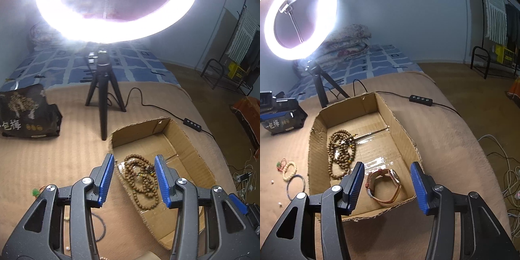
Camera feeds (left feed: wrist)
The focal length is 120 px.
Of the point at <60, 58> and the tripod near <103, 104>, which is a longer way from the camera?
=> the point at <60, 58>
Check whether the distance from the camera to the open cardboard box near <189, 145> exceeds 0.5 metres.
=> no
